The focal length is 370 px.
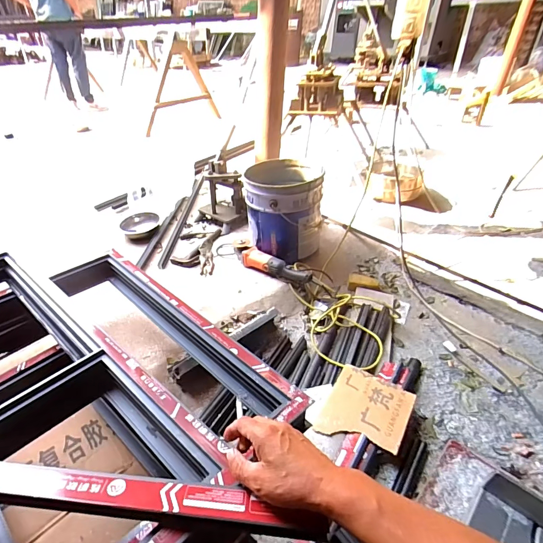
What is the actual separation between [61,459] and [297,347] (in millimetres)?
690

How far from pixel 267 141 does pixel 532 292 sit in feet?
3.684

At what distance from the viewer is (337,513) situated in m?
0.371

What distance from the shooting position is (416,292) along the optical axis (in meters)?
1.398

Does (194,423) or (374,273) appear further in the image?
(374,273)

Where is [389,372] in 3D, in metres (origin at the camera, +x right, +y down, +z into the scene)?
(0.320, 0.280, 1.073)

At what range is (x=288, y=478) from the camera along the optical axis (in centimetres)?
39.8

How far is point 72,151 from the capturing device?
2.438 meters

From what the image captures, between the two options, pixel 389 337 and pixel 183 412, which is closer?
pixel 183 412

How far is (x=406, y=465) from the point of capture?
2.957 feet

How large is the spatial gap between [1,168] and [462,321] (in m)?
2.609

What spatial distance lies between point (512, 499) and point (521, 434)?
292 mm

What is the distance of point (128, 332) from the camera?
1.076 metres

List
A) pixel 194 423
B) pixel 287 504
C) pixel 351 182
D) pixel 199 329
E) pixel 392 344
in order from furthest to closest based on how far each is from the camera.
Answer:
pixel 351 182 > pixel 392 344 > pixel 199 329 > pixel 194 423 > pixel 287 504

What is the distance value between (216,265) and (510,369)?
0.988 meters

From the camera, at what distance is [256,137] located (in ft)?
4.865

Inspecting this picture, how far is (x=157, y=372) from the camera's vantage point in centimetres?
98.3

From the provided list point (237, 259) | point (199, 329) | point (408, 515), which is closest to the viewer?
point (408, 515)

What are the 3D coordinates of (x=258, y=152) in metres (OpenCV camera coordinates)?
(-0.062, -0.480, 1.497)

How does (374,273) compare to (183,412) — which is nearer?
(183,412)

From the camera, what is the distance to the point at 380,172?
190.8cm

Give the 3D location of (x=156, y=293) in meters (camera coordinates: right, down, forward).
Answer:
(-0.300, 0.057, 0.919)

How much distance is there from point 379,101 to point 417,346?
1595 mm
